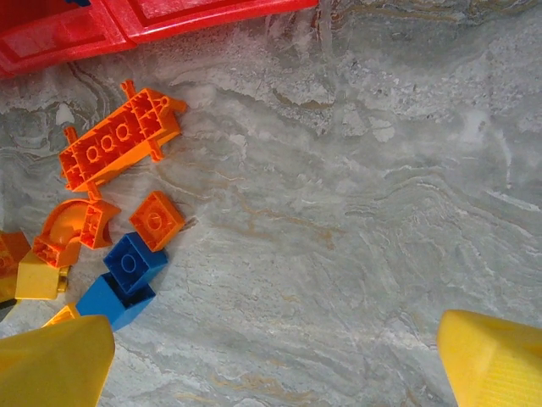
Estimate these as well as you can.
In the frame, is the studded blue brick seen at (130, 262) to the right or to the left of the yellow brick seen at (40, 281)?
right
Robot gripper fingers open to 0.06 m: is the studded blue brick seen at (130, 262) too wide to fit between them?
no
